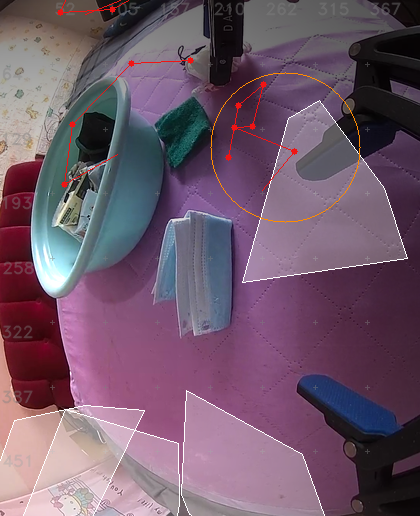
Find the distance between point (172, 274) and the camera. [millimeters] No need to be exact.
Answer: 193 mm
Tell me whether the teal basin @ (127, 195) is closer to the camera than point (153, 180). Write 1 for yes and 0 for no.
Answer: 1
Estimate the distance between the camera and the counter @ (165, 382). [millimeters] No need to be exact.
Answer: 242 mm
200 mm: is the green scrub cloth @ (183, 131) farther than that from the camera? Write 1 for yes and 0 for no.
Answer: 1
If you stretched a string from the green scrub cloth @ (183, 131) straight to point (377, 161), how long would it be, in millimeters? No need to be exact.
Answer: 197 mm
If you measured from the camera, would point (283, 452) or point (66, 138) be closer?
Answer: Point (283, 452)
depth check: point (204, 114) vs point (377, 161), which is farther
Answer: Point (204, 114)
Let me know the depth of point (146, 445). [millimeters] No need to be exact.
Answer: 259 mm
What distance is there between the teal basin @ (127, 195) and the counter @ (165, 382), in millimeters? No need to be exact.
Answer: 205 mm
